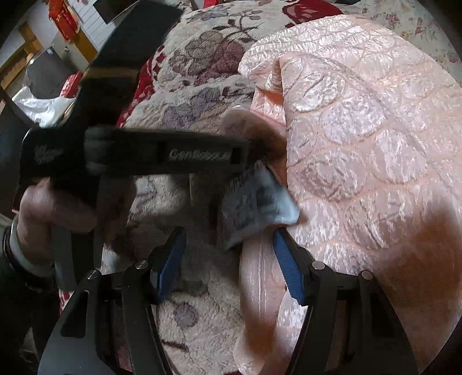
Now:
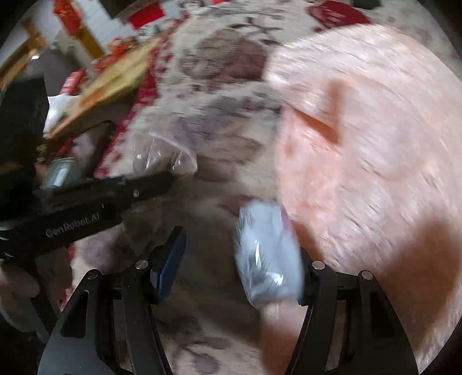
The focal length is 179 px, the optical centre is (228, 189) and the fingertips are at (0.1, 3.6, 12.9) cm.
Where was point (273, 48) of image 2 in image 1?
[250, 44]
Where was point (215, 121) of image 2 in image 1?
[200, 107]
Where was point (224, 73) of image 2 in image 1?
[210, 69]
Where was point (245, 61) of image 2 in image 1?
[228, 57]
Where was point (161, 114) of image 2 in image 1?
[155, 105]
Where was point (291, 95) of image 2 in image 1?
[257, 79]
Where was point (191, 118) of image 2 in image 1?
[181, 106]
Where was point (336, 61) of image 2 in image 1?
[295, 48]
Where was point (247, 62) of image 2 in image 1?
[229, 59]
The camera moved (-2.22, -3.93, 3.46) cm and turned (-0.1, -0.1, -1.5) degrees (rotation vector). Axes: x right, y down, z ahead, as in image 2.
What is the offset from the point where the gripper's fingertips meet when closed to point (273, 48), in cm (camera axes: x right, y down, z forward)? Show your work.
Same point in image 1: (250, 44)
Lens distortion: too large to triangulate
Estimated depth ≈ 20.2 cm
Right of the camera ≈ 6.8 cm
Down from the camera ≈ -21.5 cm
From the fingertips = (right, down, depth) - fingertips = (6.8, -21.5, 20.2) - (0.1, 3.6, 12.9) = (6.7, -25.1, 7.3) cm
Between the fingers? no
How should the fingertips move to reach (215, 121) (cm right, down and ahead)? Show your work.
Same point in image 1: (200, 107)
Lens distortion: too large to triangulate
Estimated depth ≈ 20.7 cm
Right of the camera ≈ -1.6 cm
Down from the camera ≈ -8.2 cm
From the fingertips = (right, down, depth) - fingertips = (-1.6, -8.2, 20.7) - (0.1, 3.6, 12.9) = (-1.7, -11.8, 7.8) cm
Between the fingers? no
